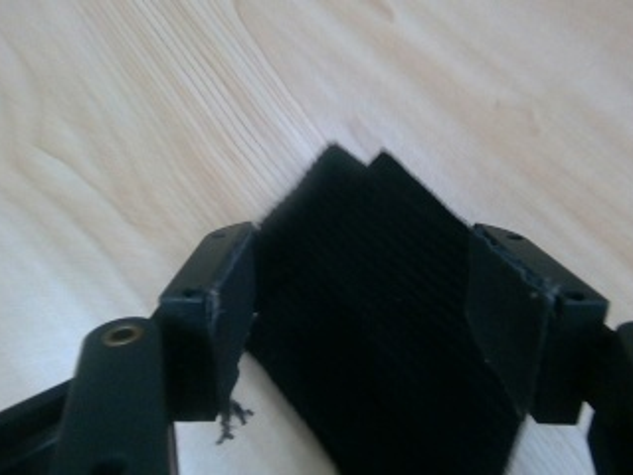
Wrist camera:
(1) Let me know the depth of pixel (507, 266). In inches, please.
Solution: 3.1
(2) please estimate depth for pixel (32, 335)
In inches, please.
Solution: 5.7
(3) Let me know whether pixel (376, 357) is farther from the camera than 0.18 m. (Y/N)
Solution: N
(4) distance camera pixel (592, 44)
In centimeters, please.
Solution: 19.3
